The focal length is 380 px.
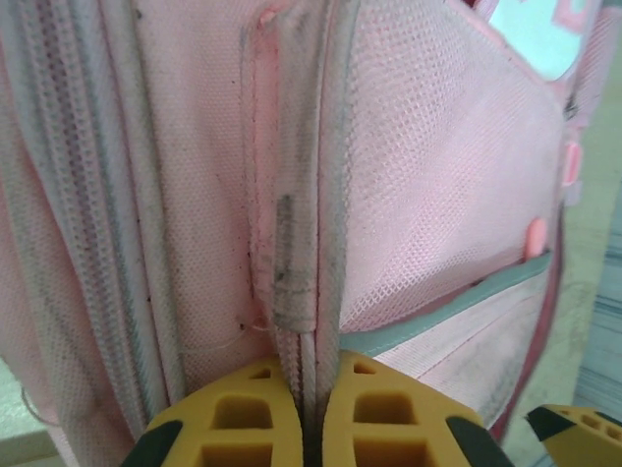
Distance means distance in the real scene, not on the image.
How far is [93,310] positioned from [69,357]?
1.3 centimetres

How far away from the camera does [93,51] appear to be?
6.4 cm

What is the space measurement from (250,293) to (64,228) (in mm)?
41

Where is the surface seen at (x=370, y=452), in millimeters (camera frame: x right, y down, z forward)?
(10, 35, 60)

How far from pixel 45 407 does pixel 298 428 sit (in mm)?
63

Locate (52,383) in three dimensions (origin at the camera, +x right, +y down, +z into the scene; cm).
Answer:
(-5.3, 3.1, 7.8)

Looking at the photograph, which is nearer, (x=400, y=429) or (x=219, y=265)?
(x=400, y=429)

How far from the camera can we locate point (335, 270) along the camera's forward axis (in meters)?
0.073

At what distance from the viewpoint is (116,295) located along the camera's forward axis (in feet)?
0.244

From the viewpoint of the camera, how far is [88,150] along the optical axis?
0.067m

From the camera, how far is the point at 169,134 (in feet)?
0.249

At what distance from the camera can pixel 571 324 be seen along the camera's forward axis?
47.5 centimetres

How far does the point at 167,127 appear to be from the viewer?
0.247 ft

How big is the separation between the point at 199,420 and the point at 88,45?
66 mm

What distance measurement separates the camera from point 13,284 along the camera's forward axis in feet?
0.251

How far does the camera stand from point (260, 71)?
81 mm

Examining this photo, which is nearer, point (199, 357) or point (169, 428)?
point (169, 428)

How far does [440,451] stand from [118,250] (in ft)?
0.213

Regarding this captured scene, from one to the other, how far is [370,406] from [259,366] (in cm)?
2.5

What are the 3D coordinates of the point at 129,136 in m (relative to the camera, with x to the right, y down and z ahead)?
(-0.034, -0.018, 0.071)
